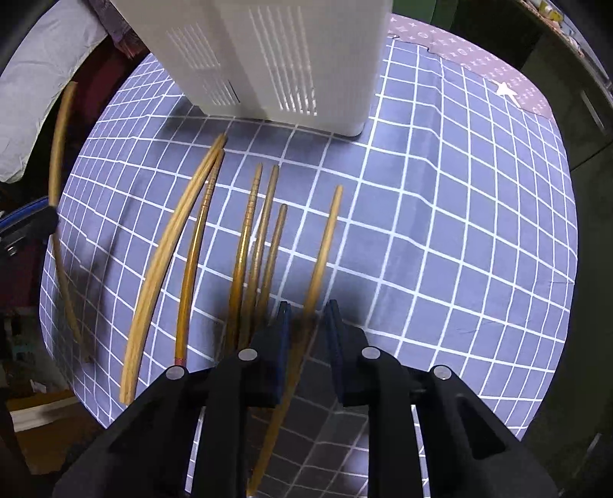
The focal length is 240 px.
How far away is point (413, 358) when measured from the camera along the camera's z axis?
12.1 centimetres

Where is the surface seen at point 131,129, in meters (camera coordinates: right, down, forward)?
(-0.186, -0.133, 0.177)

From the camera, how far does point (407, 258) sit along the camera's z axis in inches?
5.11

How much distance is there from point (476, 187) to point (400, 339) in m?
0.12

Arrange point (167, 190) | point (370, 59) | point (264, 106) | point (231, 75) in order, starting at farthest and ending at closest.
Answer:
point (167, 190)
point (264, 106)
point (231, 75)
point (370, 59)

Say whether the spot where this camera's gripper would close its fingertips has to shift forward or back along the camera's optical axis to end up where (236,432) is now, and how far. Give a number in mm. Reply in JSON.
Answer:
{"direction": "back", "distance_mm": 82}

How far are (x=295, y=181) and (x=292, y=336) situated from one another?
0.09 meters

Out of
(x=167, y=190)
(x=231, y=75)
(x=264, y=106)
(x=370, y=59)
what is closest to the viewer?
(x=370, y=59)

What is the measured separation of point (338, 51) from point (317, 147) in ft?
0.24

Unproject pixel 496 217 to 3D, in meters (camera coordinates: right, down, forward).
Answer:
(0.138, -0.025, 0.126)

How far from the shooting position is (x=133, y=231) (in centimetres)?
15.6

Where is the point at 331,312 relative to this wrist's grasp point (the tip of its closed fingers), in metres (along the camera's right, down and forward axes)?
(0.012, -0.007, -0.016)

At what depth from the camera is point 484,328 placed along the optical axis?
11.7cm

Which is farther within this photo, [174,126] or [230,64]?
[174,126]

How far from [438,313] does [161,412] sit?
0.477 feet

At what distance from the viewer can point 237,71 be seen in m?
0.10

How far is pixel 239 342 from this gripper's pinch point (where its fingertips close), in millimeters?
45

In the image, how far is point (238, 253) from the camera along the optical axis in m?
0.14

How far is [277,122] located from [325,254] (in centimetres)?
10.2

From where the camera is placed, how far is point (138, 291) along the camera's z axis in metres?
0.15

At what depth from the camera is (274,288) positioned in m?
0.14

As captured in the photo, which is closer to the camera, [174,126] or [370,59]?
[370,59]

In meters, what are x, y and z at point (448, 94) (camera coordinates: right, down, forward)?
(0.126, -0.139, 0.143)

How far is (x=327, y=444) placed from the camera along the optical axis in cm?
11.8

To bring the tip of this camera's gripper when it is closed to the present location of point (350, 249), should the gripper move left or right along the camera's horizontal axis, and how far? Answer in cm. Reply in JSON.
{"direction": "right", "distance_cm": 2.6}

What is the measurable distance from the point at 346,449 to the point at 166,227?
0.20 metres
